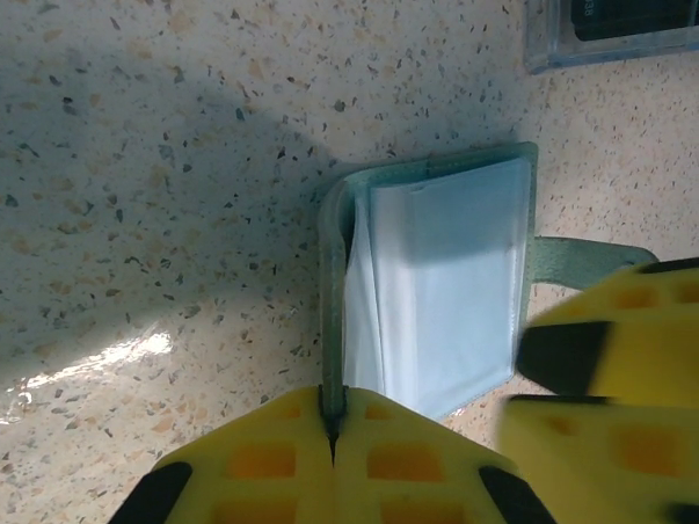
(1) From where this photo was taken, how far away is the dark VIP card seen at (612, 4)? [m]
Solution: 0.160 m
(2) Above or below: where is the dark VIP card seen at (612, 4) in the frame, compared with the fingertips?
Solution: Above
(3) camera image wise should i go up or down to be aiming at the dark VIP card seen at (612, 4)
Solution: Up
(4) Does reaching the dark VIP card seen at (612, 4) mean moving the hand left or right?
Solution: Right
